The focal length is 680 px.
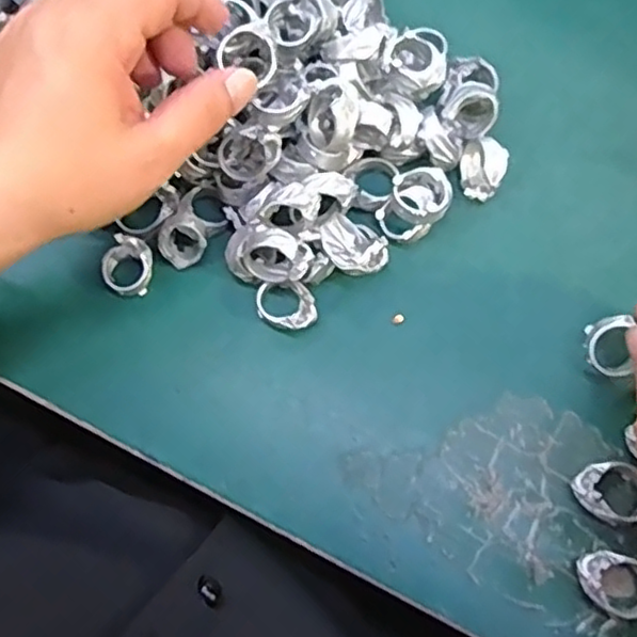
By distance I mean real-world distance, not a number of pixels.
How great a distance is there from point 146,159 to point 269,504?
0.16m

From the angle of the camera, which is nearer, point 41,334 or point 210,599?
point 210,599

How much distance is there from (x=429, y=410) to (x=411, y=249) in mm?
79

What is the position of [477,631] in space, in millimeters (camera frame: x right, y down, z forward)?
(67, 131, 290)

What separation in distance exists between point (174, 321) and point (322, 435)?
0.292ft

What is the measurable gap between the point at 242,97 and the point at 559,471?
0.690 feet

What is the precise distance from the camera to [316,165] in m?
0.32

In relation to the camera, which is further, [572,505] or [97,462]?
[97,462]

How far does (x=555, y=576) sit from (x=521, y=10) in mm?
289

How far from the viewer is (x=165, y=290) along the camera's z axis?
326mm

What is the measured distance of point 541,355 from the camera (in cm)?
31.9

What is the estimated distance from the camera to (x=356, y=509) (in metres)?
0.30

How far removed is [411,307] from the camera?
0.33 m

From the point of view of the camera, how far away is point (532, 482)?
305mm

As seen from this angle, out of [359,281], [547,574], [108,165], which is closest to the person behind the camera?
[108,165]

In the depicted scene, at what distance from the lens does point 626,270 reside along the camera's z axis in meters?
0.33

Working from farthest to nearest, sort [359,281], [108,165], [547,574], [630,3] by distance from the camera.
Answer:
[630,3]
[359,281]
[547,574]
[108,165]

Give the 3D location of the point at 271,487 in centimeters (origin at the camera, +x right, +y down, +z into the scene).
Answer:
(-2.1, 7.5, 30.4)

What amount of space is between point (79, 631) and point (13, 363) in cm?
15.4

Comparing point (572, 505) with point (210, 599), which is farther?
point (572, 505)

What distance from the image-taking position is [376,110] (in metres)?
0.31

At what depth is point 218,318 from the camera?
32.4 cm

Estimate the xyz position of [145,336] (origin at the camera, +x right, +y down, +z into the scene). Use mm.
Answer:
(-83, 9, 324)
